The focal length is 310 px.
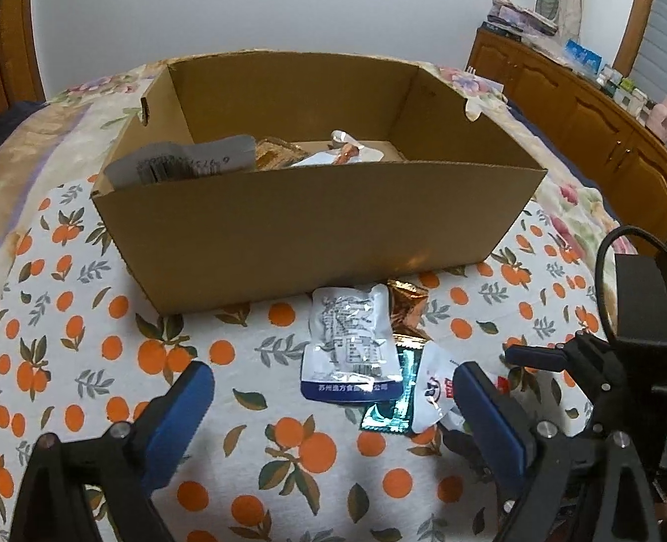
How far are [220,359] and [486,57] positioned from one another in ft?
6.781

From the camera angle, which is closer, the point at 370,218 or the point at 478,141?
the point at 370,218

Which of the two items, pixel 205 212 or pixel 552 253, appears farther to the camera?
pixel 552 253

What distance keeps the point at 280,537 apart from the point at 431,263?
24.2 centimetres

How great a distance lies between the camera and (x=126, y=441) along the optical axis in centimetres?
6.1

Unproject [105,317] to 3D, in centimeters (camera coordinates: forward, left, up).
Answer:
(19.7, 18.7, -3.7)

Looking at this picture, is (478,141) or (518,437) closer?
(518,437)

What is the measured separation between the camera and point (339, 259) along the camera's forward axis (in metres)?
0.211

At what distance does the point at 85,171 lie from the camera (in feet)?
1.076

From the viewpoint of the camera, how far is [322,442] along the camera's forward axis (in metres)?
0.174

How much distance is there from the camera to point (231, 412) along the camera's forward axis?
177 mm

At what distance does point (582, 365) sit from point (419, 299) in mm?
147

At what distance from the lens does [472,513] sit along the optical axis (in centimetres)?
14.8

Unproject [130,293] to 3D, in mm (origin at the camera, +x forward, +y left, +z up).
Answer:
(215, 171, -17)

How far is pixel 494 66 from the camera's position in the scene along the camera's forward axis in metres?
1.328

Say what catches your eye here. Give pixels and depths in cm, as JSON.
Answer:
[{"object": "bedspread", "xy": [90, 347], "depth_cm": 17.9}, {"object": "cardboard box", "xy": [318, 228], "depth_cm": 17.7}]

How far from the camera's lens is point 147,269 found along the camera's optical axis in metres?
0.160

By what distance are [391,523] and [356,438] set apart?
67 mm
